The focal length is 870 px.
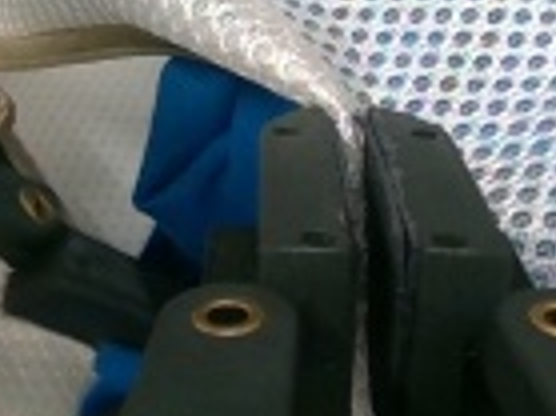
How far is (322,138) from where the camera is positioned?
9.8cm

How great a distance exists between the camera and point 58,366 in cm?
18.5

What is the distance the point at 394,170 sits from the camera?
9.2 centimetres

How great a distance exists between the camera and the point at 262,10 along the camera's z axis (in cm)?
13.2

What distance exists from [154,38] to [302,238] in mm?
84

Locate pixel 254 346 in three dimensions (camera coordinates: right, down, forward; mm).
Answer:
(-2, 11, 70)

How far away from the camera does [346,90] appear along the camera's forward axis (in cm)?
12.4

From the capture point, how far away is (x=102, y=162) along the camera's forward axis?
174 millimetres

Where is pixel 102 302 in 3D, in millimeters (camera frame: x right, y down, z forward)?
(-27, 14, 136)

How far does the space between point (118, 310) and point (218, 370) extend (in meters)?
0.074

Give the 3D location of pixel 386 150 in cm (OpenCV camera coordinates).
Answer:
(1.2, -0.7, 9.7)

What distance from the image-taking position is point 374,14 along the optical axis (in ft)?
0.440

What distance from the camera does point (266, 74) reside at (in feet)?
0.401

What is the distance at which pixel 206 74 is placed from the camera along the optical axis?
0.145 m
